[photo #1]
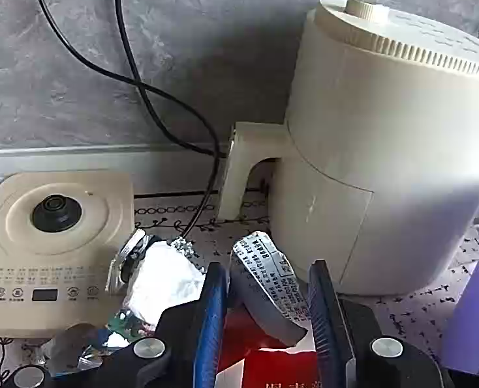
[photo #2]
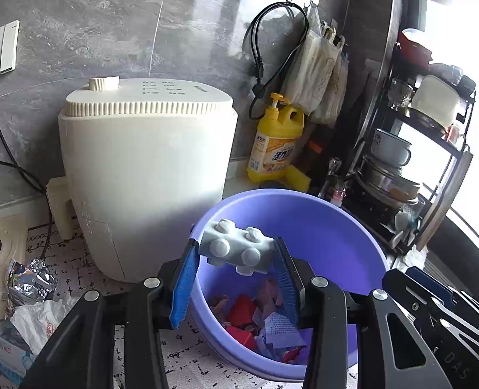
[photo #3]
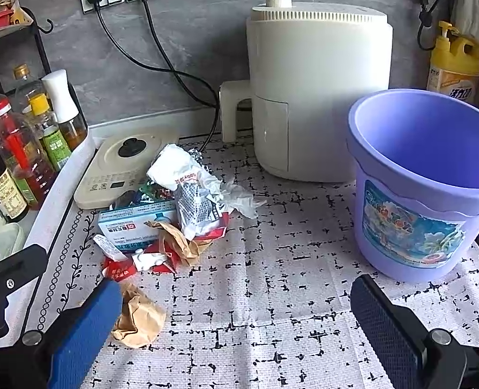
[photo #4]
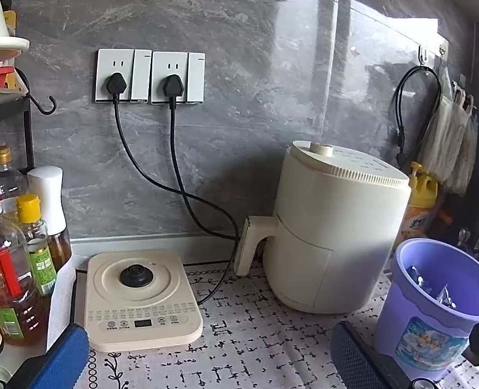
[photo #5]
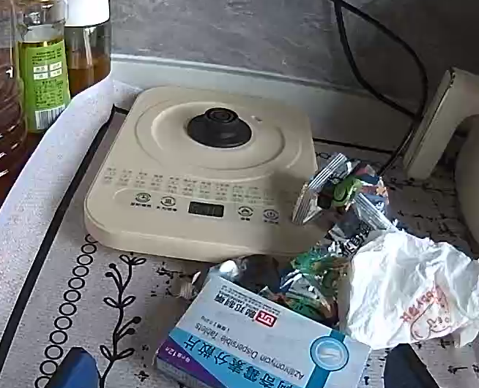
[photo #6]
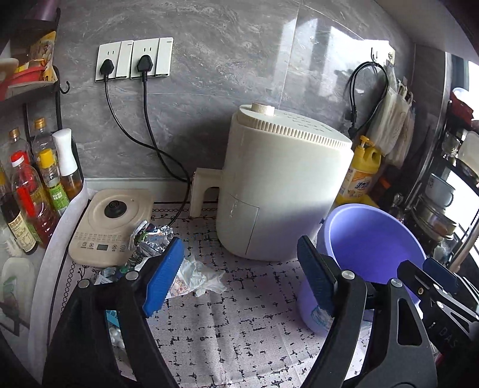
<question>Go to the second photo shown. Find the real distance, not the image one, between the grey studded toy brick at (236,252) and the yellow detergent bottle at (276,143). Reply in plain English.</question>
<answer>It's about 43.6 cm.</answer>
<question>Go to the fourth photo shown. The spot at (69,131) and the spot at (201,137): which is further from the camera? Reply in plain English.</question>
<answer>It would be the spot at (201,137).</answer>
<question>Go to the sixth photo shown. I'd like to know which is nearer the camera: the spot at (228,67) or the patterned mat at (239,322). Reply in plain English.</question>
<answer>The closer one is the patterned mat at (239,322).</answer>
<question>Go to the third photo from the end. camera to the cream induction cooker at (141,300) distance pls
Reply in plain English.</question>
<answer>The cream induction cooker at (141,300) sits about 42.3 cm away.</answer>
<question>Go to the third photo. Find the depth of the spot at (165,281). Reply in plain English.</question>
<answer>Roughly 33.3 cm.</answer>
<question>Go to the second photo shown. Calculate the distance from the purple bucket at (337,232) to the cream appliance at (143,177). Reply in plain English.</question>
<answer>That's roughly 21.8 cm.</answer>
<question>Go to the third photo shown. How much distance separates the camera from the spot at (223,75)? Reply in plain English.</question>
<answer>That's 54.1 cm.</answer>
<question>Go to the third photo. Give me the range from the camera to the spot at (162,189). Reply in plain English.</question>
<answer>I'd say 40.1 cm.</answer>
